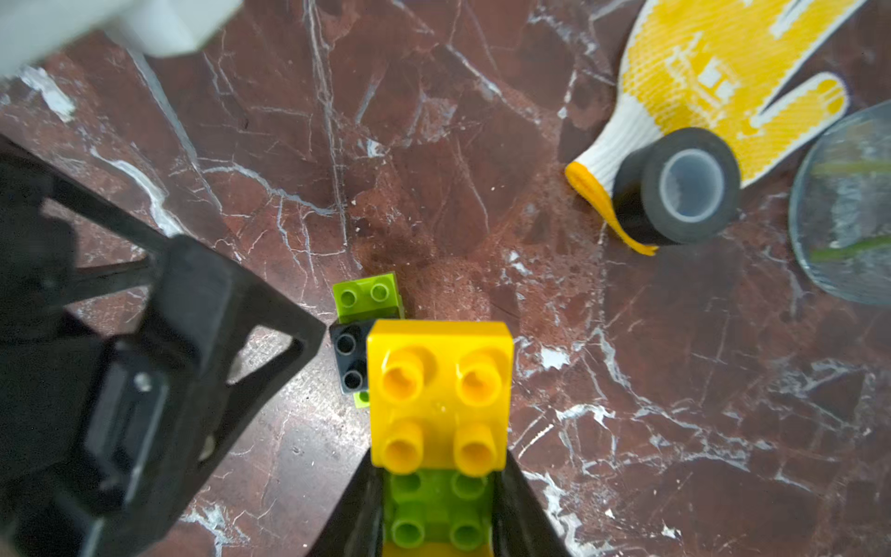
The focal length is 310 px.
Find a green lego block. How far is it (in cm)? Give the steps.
Location: (366, 298)
Edge pixels: (336, 307), (399, 295)
Size in pixels = √((399 - 336)² + (307 - 295)²) = 64 px
True size ≈ 3.2 cm
Distance from the camera = focal length · true size / size in pixels = 310 · 3.2 / 64 = 15.5 cm
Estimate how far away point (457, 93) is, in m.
0.19
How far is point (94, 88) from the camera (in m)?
0.18
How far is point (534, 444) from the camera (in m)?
0.22
